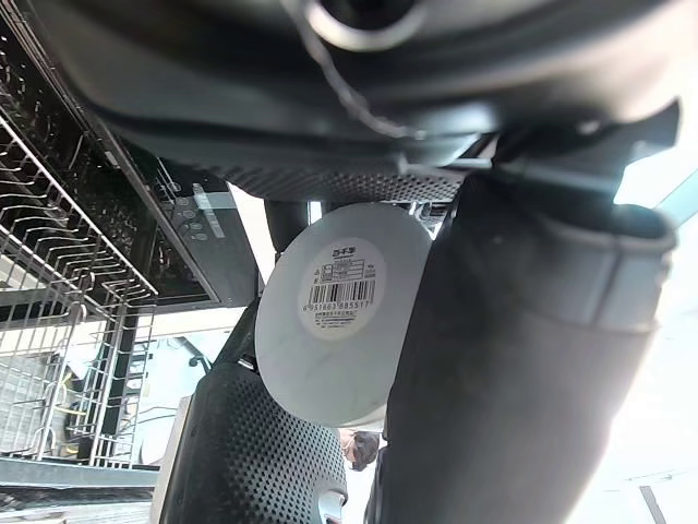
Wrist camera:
The point at (453, 318) sits 59 mm from the camera.
The z-distance from the camera to the shared cup at pixel (327, 361) is 80 mm.
The vector from the point at (302, 258) to the shared cup at pixel (327, 361) has a length of 32 mm.
The distance of the point at (112, 391) from the point at (323, 183) is about 690 mm.
The camera is separated from the point at (110, 370) by 581 mm.
From where the picture was taken, the point at (302, 258) is about 95 mm away.
The range offset of the point at (112, 391) beyond the point at (529, 239) is 520 mm.
The depth of the point at (323, 183) is 81 mm.
